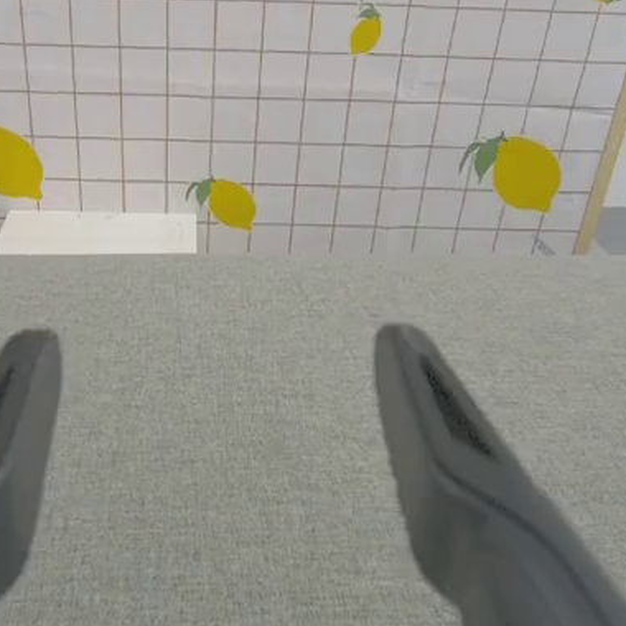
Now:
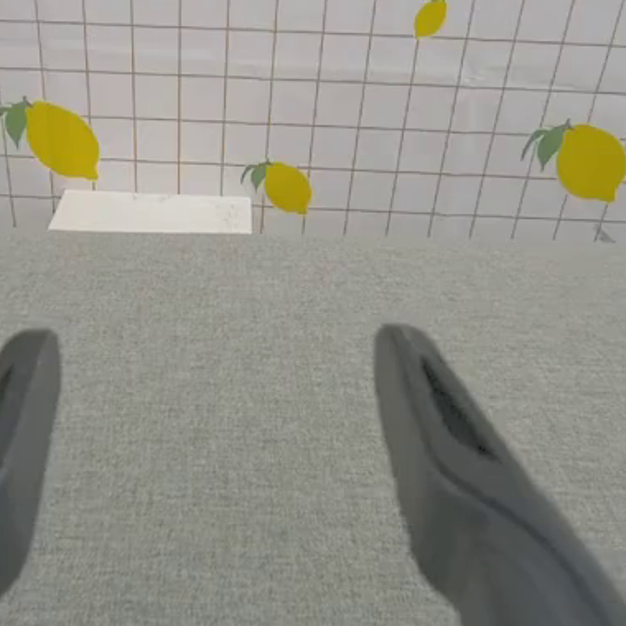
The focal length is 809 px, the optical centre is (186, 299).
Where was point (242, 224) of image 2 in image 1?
[188, 242]
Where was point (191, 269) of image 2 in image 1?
[119, 290]
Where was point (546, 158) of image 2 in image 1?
[482, 170]
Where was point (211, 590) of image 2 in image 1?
[124, 614]
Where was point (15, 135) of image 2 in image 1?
out of view
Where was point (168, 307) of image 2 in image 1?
[94, 329]
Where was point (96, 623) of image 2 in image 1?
out of view
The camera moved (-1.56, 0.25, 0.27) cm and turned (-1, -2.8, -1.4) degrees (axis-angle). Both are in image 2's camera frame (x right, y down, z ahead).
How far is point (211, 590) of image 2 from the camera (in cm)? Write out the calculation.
In image 1: (124, 614)
Lens distortion: small
Corrected for the turn = (124, 614) rotated by (1, 2.8, 1.4) degrees = (156, 596)
Shift in x = 156 - 211 = -55 px
Pixels from centre = 156 - 186 = -30 px
Depth = (focal length * move right - pixels from centre * move ahead) / shift = (809 * (-1.56) - (-30) * 0.27) / (-55) = (-1262.04 - (-8.1)) / (-55) = -1253.94 / (-55) = 22.8 cm
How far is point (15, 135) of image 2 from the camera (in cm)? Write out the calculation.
In image 1: out of view, so can't triangulate
Depth ~ 90.6 cm
